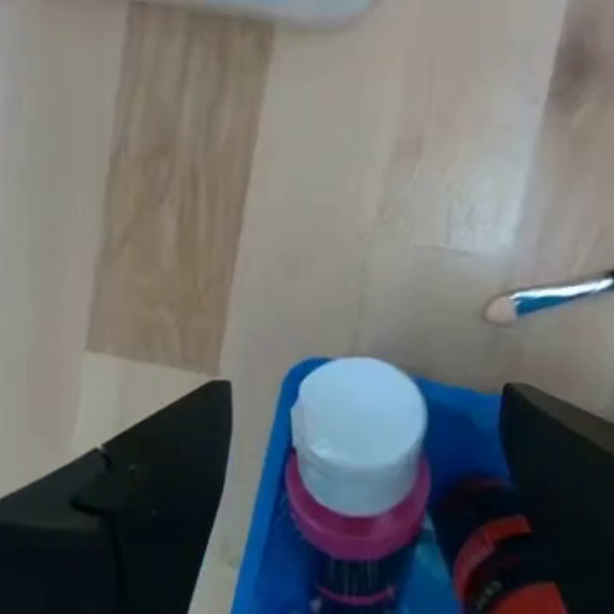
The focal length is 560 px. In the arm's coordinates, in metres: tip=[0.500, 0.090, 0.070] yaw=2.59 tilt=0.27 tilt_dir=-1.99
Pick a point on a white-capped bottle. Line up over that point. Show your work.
White-capped bottle: pixel (357, 469)
Going straight down, the gripper lands at: (368, 399)
Gap right in the image ≈ -0.002 m
Gap up in the image ≈ -0.012 m
Image right, in the arm's axes = (cos(yaw), sin(yaw)) = (cos(2.59), sin(2.59)) = (-0.852, 0.524)
Image up, in the arm's axes = (-sin(yaw), cos(yaw)) = (-0.524, -0.852)
Move = gap right × image right + gap up × image up = -0.002 × (-0.852, 0.524) + (-0.012) × (-0.524, -0.852) = (0.008, 0.009) m
Target = tip + move = (0.500, 0.090) + (0.008, 0.009) = (0.508, 0.099) m
Distance to move = √(0.008² + 0.009²) = 0.012 m
Lined up before moving (within 0.02 m)? 0.012 < 0.02, so yes
